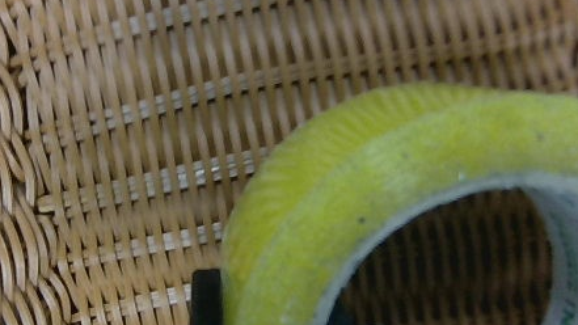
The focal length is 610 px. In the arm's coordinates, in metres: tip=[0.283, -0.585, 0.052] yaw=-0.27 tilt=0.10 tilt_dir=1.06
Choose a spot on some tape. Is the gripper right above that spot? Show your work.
Tape: pixel (396, 153)
Spot straight below the gripper: (263, 307)
Gap right in the picture ≈ 0.022 m
Gap up in the picture ≈ 0.043 m
Picture right, in the arm's axes = (cos(yaw), sin(yaw)) = (cos(-0.27), sin(-0.27)) = (0.964, -0.267)
Picture up, in the arm's axes = (-sin(yaw), cos(yaw)) = (0.267, 0.964)
Move = gap right × picture right + gap up × picture up = 0.022 × (0.964, -0.267) + 0.043 × (0.267, 0.964) = (0.033, 0.036) m
Goal = tip + move = (0.283, -0.585) + (0.033, 0.036) = (0.316, -0.549) m
Distance to move = √(0.033² + 0.036²) = 0.049 m
Lined up (within 0.02 m)? 0.049 ≥ 0.02, so no
